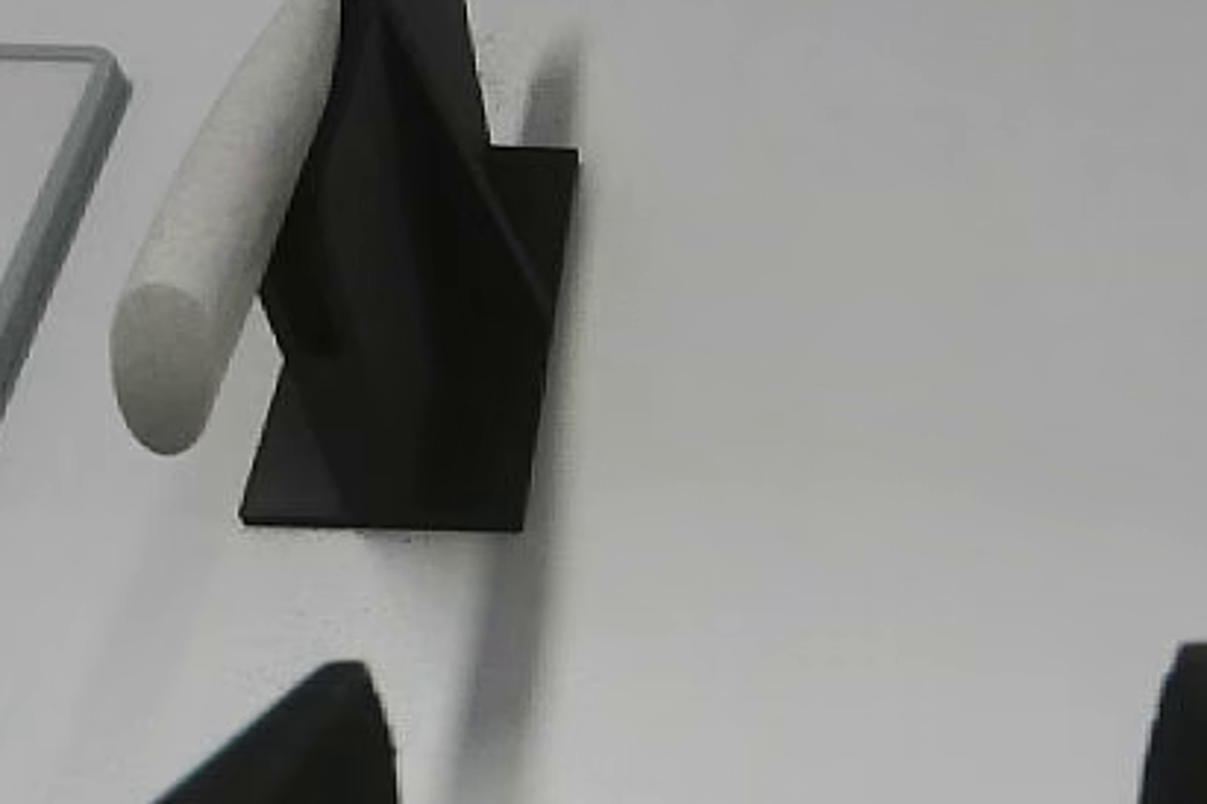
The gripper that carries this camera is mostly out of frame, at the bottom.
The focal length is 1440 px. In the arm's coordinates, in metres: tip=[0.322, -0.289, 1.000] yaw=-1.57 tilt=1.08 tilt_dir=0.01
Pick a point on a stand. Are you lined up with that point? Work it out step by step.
Stand: pixel (424, 256)
Going straight down, the gripper lands: below the picture
Offset right in the picture ≈ -0.096 m
Offset up in the picture ≈ 0.240 m
Picture right, in the arm's axes = (cos(yaw), sin(yaw)) = (cos(-1.57), sin(-1.57)) = (0.001, -1.000)
Picture up, in the arm's axes = (-sin(yaw), cos(yaw)) = (1.000, 0.001)
Move = offset right × picture right + offset up × picture up = -0.096 × (0.001, -1.000) + 0.240 × (1.000, 0.001) = (0.240, 0.096) m
Target = tip + move = (0.322, -0.289) + (0.240, 0.096) = (0.562, -0.193) m
Distance to move = √(0.240² + 0.096²) = 0.258 m
Lined up (within 0.02 m)? 0.258 ≥ 0.02, so no
